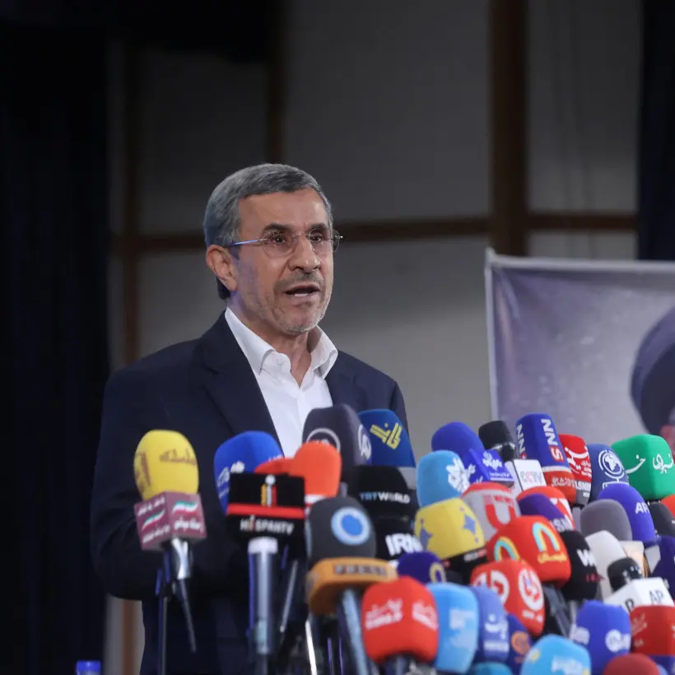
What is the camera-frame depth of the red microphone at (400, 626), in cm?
611.5
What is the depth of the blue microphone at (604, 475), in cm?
672.2
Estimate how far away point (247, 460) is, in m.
6.354
